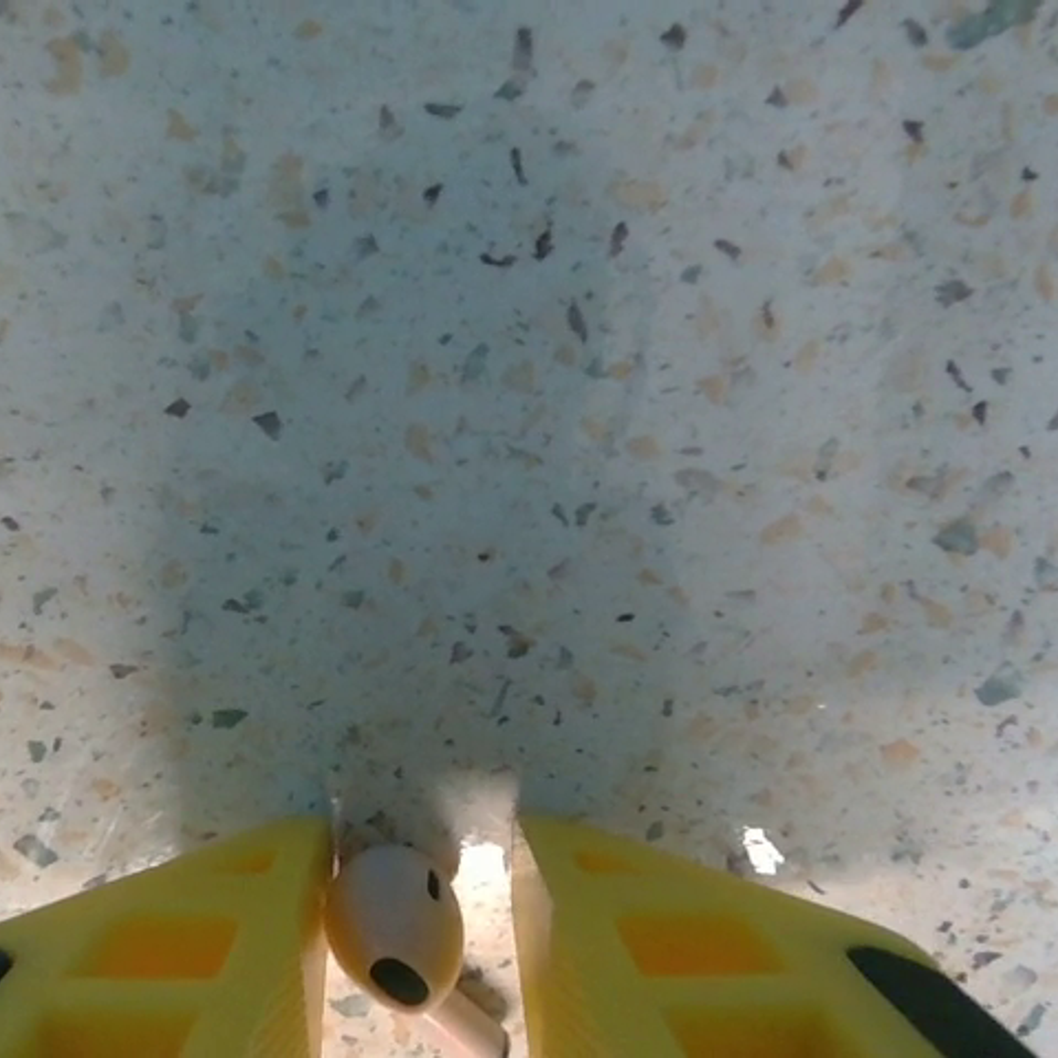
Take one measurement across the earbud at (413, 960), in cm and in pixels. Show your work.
True size ≈ 1.1 cm
Endpoints: (355, 982), (462, 942)
Size in the image = sqrt((462 - 355)^2 + (982 - 942)^2) = 114 px
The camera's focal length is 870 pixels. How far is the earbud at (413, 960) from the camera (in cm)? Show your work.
Depth = focal length * true size / size in the image = 870 * 1.1 / 114 = 8.4 cm
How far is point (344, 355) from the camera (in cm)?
7.8
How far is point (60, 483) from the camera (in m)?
0.083
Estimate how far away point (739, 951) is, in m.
0.068
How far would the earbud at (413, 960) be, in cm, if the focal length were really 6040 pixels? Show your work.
Depth = focal length * true size / size in the image = 6040 * 1.1 / 114 = 58.3 cm
